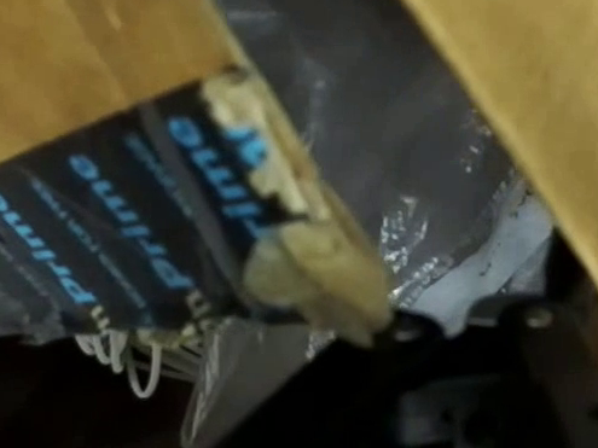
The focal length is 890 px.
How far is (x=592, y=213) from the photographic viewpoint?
5.60 inches

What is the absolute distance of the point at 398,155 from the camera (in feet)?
0.733

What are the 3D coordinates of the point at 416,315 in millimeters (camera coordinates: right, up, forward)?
(17, -13, 125)

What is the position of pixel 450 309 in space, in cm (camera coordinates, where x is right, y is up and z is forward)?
(4.4, -2.5, 25.7)

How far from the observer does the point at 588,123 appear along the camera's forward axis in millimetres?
149

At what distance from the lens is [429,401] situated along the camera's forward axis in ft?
0.382

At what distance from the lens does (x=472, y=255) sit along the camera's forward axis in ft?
0.826

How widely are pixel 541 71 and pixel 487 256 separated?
122mm

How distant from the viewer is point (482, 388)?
116 mm

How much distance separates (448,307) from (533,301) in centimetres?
12.8

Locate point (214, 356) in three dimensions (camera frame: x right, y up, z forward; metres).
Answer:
(-0.023, -0.037, 0.262)

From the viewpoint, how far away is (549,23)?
14.7 centimetres

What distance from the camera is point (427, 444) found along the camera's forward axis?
0.118 m

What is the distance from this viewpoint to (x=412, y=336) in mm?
122
